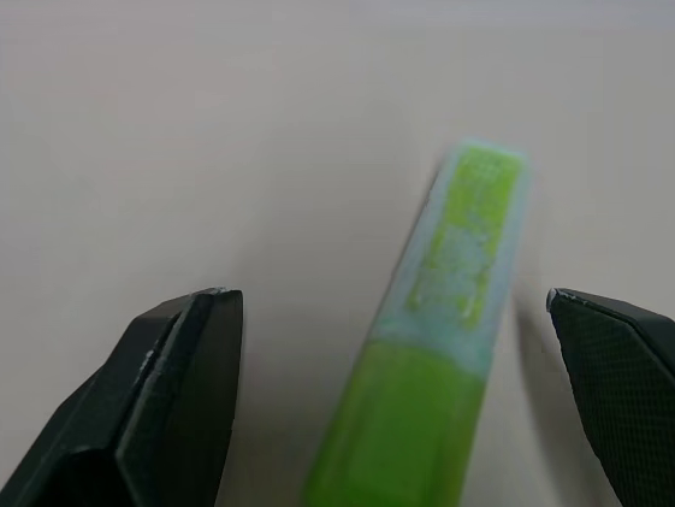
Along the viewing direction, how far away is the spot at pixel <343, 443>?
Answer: 8.3 cm
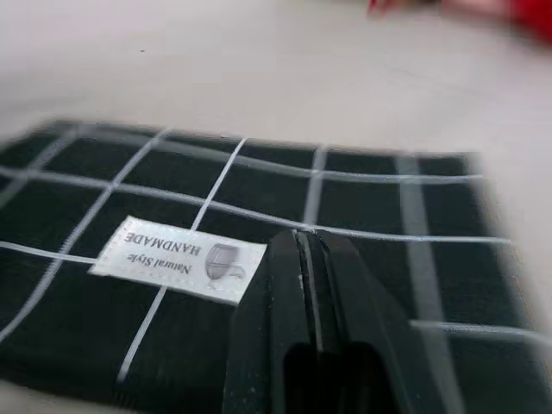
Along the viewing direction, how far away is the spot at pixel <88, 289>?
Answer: 11.5 cm
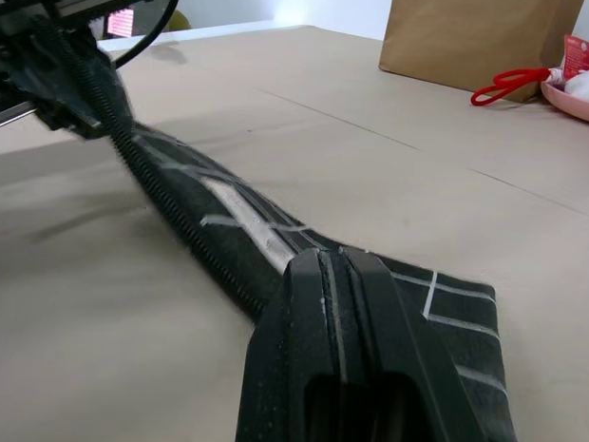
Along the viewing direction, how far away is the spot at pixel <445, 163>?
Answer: 34.0 cm
